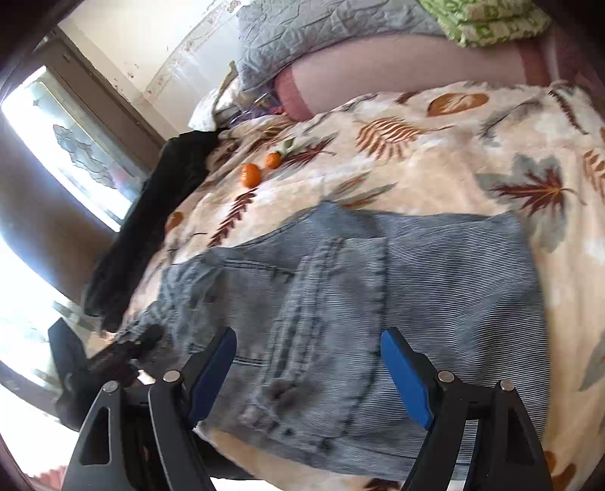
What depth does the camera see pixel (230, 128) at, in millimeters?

Looks like 670 millimeters.

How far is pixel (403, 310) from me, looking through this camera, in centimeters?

15.5 centimeters from the camera.

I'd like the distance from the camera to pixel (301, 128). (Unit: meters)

Approximately 0.508 meters.

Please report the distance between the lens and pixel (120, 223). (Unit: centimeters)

About 86.0 centimeters from the camera.

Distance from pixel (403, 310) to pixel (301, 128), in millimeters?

523 millimeters

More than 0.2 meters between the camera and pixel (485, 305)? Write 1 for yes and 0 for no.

0

